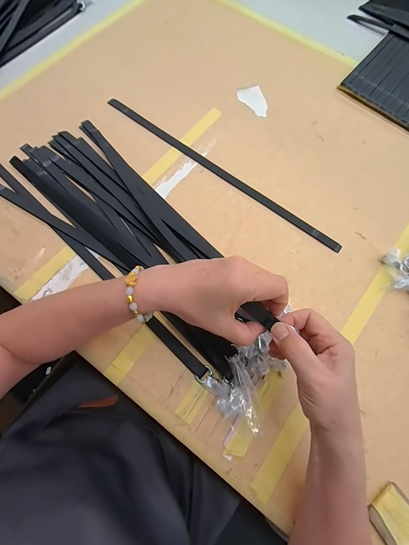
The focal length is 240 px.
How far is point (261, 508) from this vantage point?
0.277m

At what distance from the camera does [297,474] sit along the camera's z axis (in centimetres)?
29.1

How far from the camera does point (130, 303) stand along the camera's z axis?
24.2 centimetres

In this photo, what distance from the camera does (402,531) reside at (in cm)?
27.6

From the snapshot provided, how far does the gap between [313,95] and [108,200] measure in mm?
466

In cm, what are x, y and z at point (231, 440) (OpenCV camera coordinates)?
(3.3, 20.9, 30.1)

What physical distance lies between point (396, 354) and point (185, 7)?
33.61 inches

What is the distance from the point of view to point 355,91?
50.0 centimetres

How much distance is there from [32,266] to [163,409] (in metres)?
0.280

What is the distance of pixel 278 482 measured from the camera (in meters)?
0.290

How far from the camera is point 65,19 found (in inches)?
22.12

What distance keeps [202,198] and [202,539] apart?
0.575m

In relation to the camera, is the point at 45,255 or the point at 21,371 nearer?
the point at 21,371

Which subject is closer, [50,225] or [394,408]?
[394,408]

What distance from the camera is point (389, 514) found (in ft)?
0.919

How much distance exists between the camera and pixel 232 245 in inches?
15.45

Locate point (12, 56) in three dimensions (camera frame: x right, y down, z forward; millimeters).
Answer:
(-400, -450, 506)

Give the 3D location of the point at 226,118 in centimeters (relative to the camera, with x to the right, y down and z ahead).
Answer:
(4.5, -30.6, 48.1)

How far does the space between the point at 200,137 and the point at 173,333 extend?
365 mm

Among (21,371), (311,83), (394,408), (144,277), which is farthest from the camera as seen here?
(311,83)

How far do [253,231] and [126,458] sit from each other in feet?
1.332

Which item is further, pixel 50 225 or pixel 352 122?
pixel 352 122

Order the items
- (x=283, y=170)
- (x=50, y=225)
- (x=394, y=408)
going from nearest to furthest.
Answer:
(x=394, y=408) → (x=50, y=225) → (x=283, y=170)
